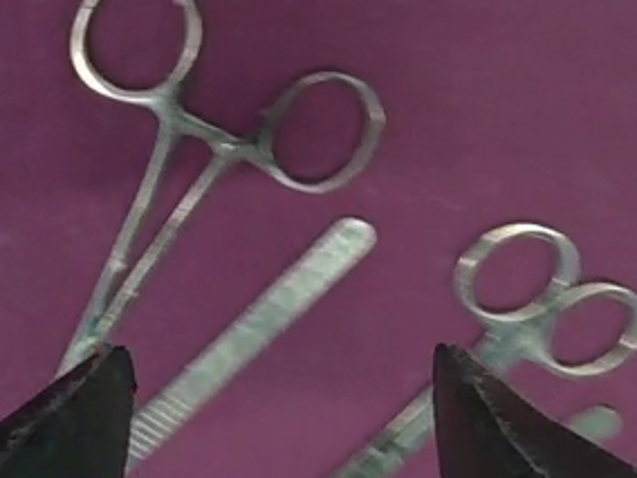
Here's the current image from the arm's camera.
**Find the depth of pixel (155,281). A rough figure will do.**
approximately 20 cm

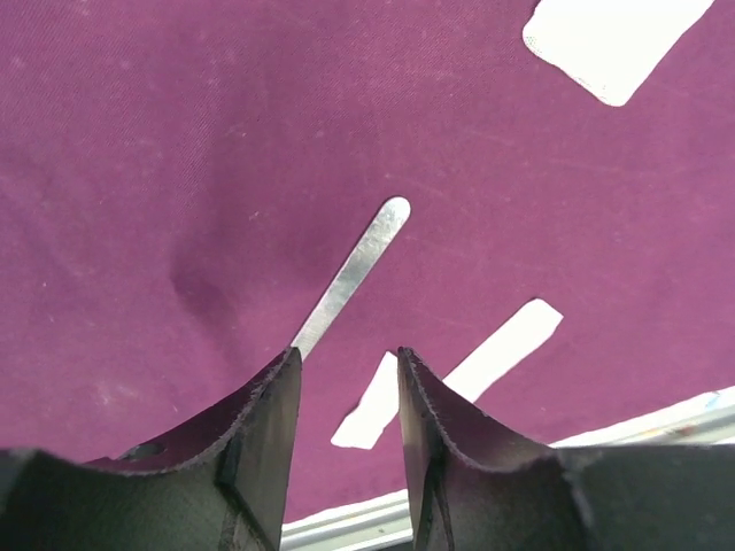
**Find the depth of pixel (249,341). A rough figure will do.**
approximately 20 cm

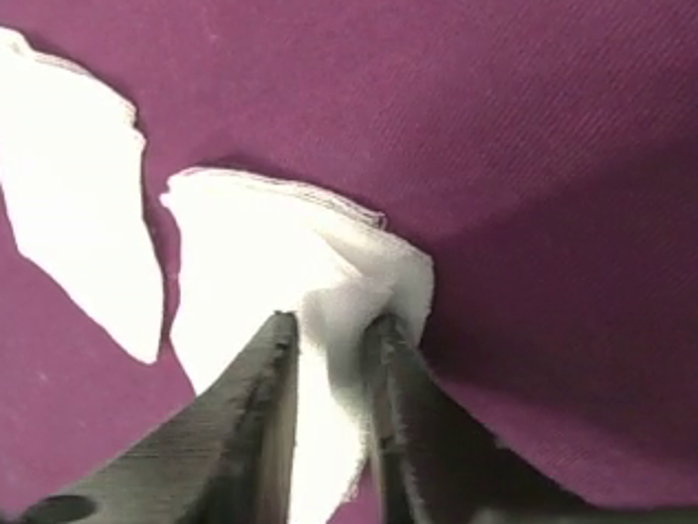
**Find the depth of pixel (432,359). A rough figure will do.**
approximately 15 cm

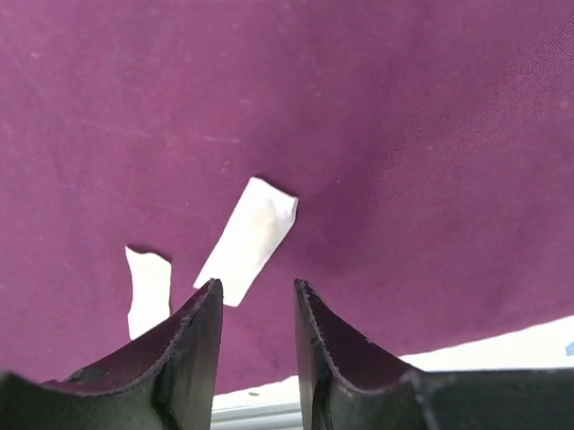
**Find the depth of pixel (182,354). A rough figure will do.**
approximately 8 cm

